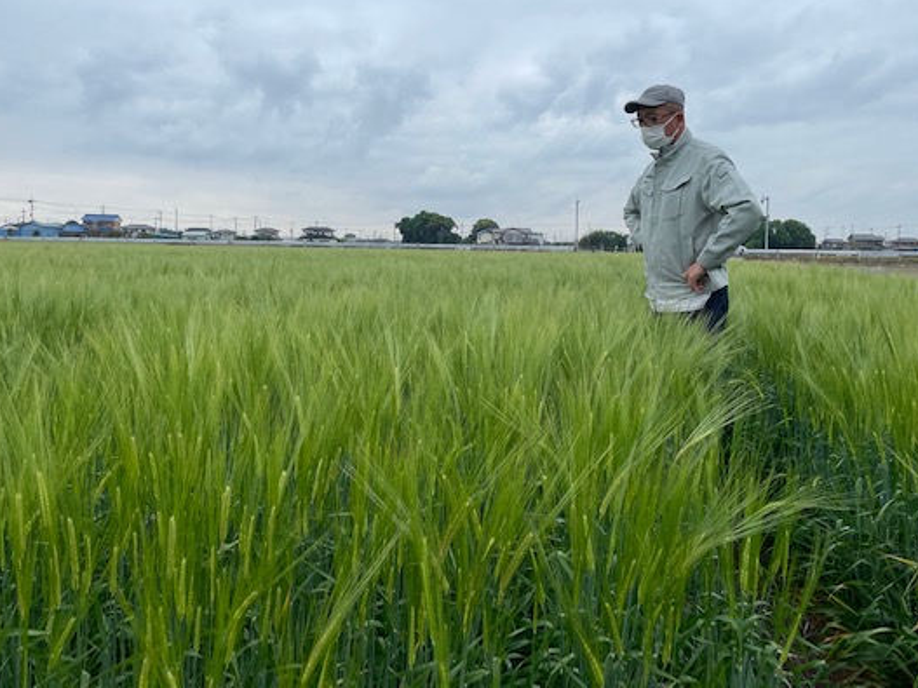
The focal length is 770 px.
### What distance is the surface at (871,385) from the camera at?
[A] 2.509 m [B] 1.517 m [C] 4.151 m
[A]

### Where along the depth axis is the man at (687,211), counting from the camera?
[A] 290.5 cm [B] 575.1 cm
[A]

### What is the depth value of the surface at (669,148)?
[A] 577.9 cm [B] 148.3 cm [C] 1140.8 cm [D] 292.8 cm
[D]

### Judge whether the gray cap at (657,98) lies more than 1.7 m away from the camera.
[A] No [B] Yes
[B]

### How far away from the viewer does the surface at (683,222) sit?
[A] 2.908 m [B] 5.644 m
[A]

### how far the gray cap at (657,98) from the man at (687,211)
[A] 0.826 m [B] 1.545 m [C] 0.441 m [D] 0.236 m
[C]

